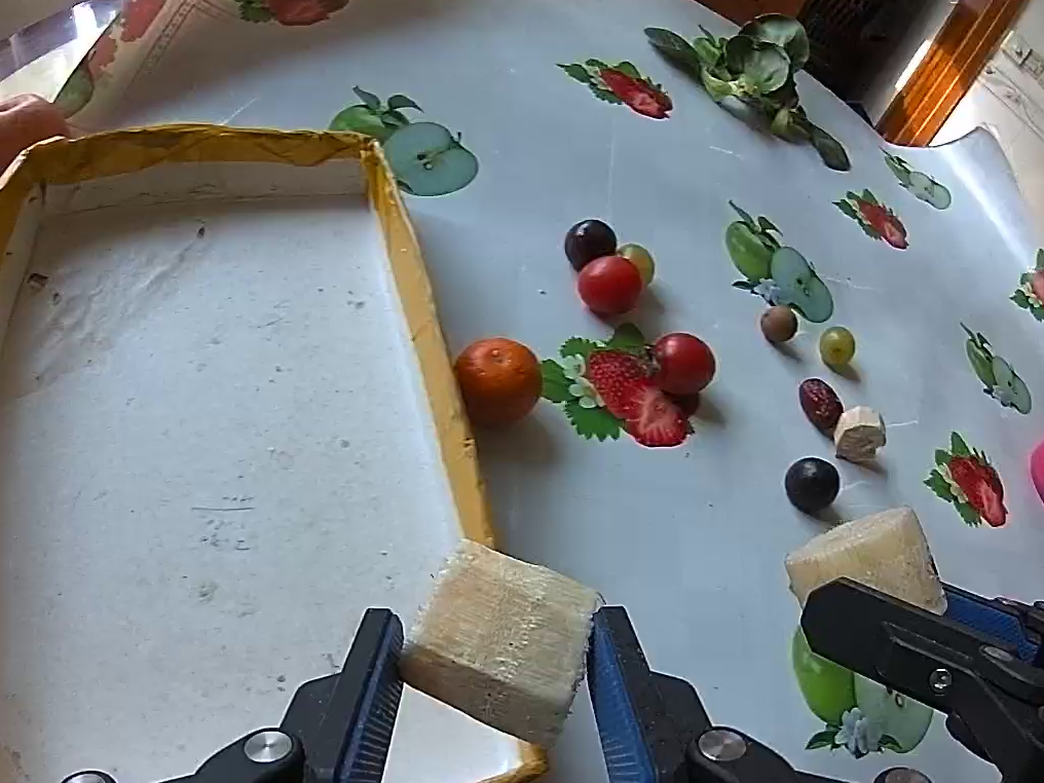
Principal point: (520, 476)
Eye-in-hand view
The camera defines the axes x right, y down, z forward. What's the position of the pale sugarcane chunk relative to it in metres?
(0.001, 0.033, 0.109)
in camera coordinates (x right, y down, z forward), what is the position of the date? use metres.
(0.179, -0.033, 0.309)
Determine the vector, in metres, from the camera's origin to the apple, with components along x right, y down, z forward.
(-0.243, -0.161, 0.211)
